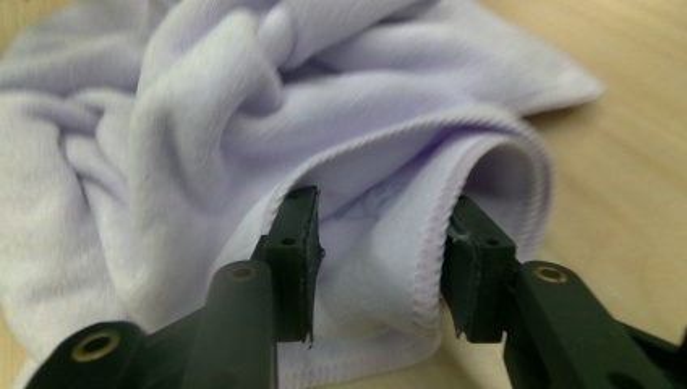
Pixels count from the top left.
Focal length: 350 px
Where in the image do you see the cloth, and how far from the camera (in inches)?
(245,106), 4.3 inches
